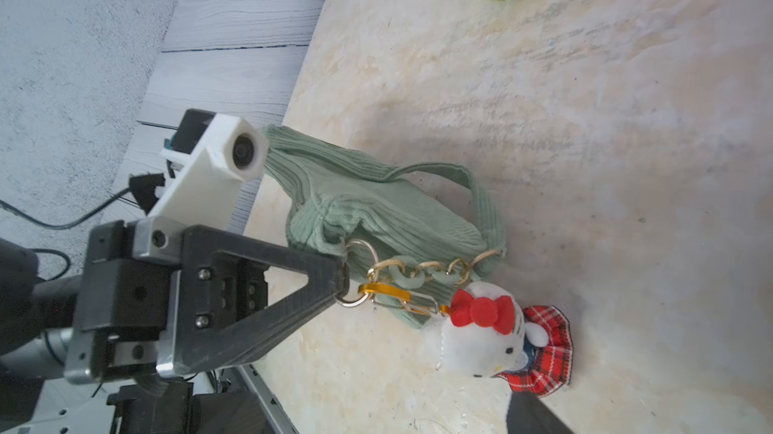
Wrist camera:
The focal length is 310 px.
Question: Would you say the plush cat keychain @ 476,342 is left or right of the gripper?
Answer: Right

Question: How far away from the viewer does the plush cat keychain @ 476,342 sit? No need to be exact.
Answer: 15 cm

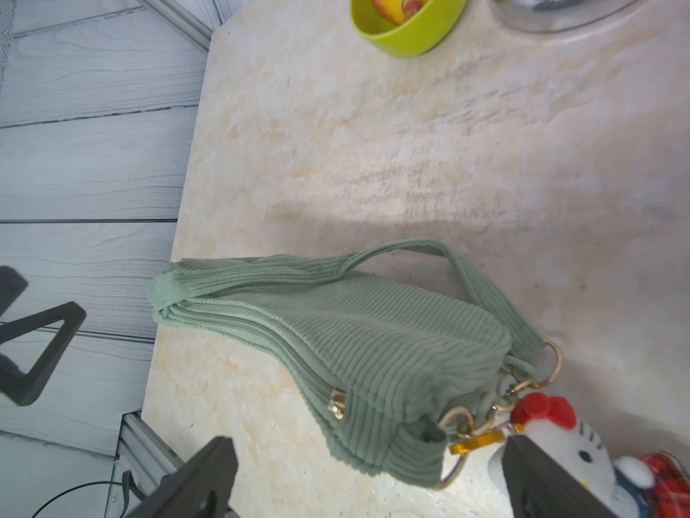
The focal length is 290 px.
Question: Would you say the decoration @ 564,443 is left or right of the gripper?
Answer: Right

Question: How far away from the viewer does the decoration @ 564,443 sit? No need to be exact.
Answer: 14 cm

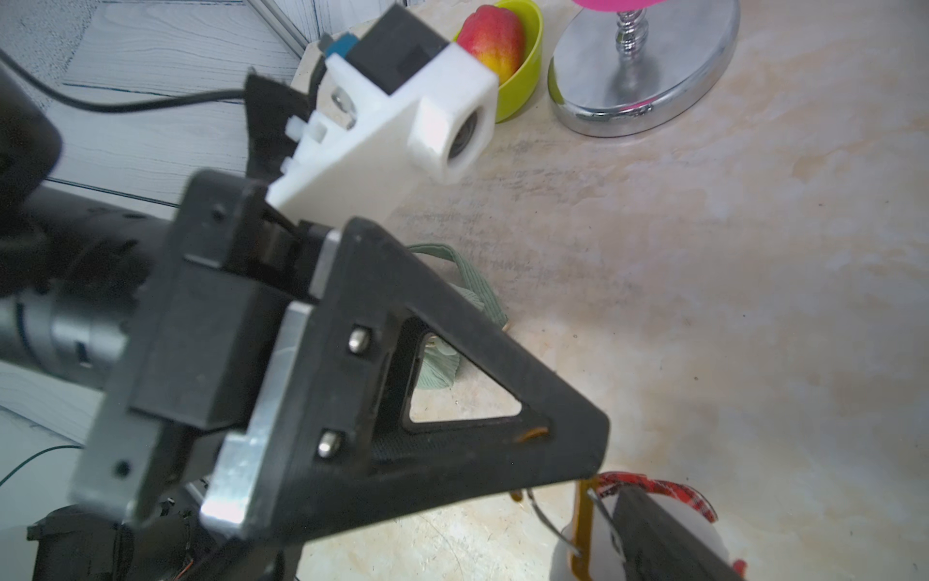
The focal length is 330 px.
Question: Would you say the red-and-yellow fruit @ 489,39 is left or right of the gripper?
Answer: Right

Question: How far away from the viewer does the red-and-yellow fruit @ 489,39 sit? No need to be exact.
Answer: 29 cm

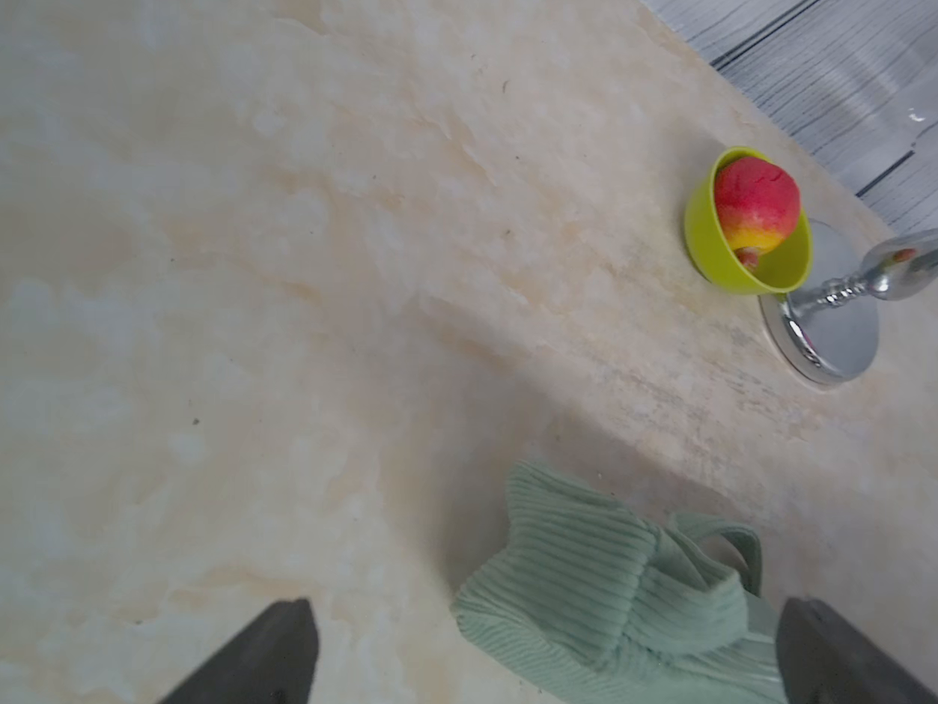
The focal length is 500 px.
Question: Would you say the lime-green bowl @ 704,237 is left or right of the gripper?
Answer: Right

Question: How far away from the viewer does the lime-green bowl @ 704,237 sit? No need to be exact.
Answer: 37 cm

